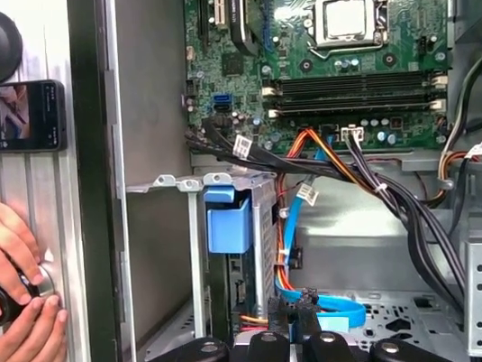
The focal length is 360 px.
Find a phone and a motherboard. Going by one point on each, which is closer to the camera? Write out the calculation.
Phone: pixel (22, 115), depth: about 40.2 cm
Motherboard: pixel (325, 41), depth: about 32.6 cm
Compare the depths: 32.6 < 40.2
Answer: motherboard
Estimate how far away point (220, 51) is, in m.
0.349
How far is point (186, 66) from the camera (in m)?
0.355
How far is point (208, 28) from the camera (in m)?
0.349
